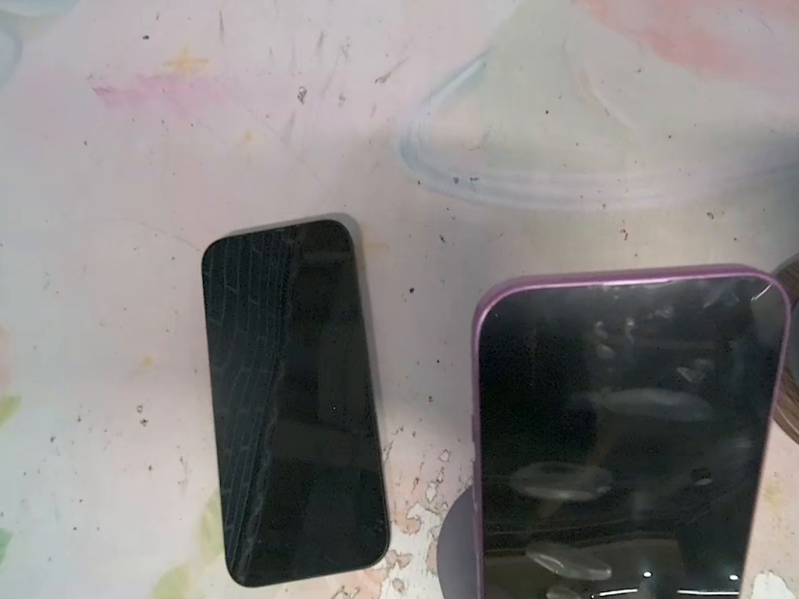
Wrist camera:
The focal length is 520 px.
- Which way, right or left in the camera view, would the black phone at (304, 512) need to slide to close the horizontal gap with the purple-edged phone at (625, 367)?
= right
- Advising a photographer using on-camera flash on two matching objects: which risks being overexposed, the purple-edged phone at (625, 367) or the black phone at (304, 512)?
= the purple-edged phone
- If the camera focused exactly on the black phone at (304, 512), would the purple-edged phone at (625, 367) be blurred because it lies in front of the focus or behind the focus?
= in front of the focus
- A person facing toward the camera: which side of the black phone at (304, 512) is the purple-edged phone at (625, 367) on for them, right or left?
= left
